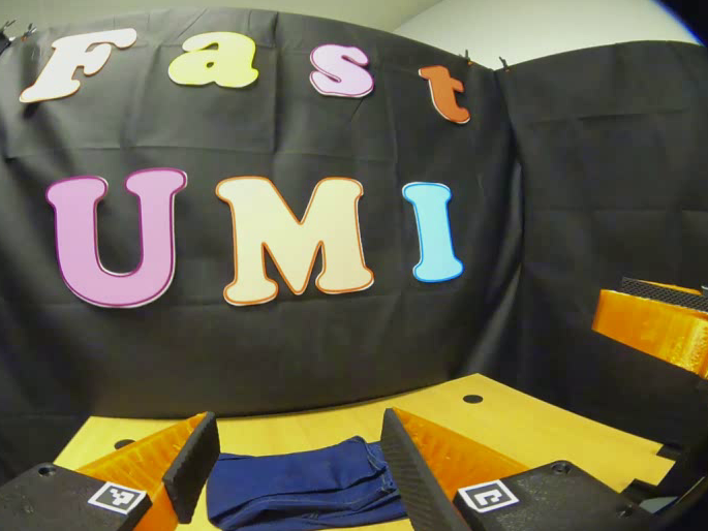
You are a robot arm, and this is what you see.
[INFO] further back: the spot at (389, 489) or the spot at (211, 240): spot at (211, 240)
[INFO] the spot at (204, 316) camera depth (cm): 62
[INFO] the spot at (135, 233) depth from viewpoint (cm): 54
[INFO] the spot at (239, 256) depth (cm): 64
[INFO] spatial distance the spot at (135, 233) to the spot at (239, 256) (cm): 22
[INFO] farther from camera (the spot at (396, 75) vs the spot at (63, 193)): spot at (396, 75)
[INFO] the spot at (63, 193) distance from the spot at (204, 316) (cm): 42
